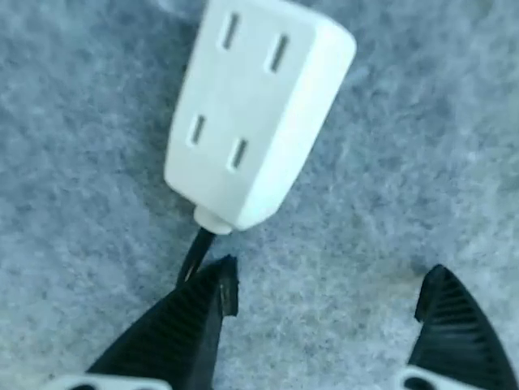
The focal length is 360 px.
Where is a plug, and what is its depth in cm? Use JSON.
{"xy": [271, 60], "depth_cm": 7.6}
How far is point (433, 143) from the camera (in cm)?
9.9
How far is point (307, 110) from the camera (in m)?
0.080
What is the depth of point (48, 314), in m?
0.122
